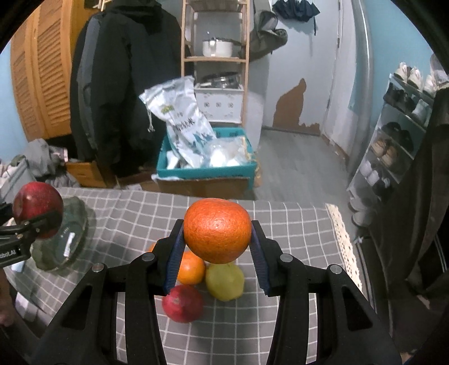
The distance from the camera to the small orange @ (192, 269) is 263 mm.
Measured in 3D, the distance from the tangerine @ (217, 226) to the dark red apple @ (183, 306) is 208 mm.
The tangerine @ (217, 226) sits 97 mm from the camera.
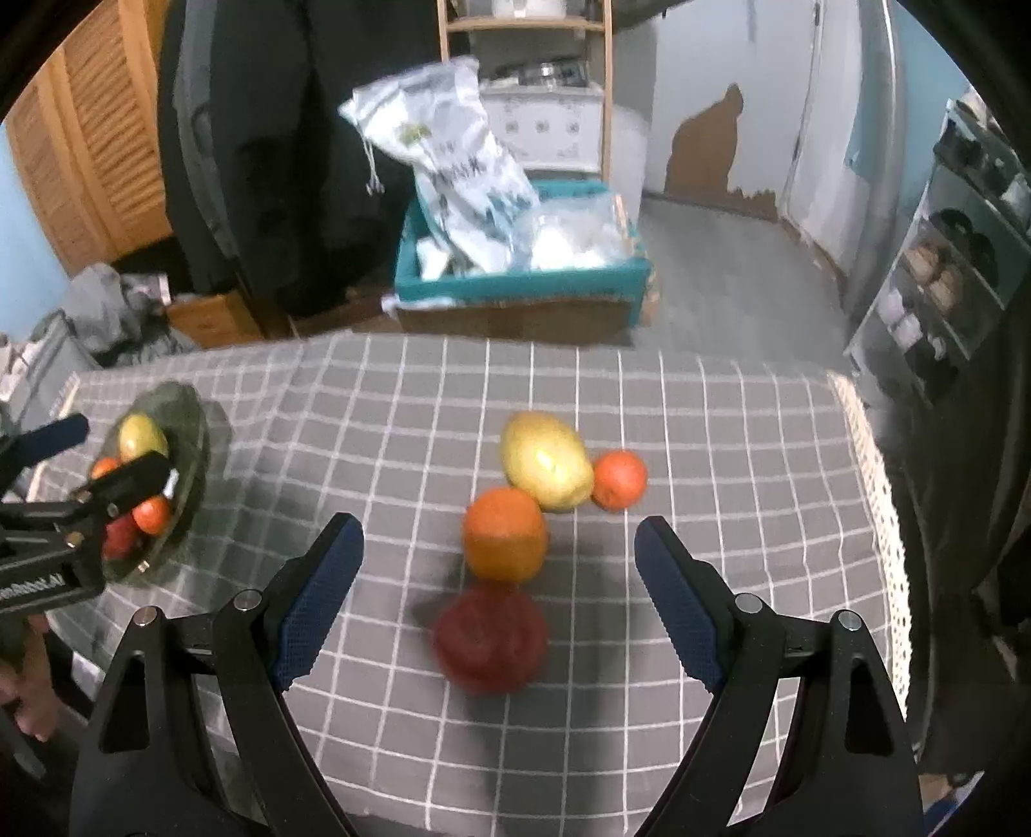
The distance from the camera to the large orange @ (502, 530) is 230 mm.
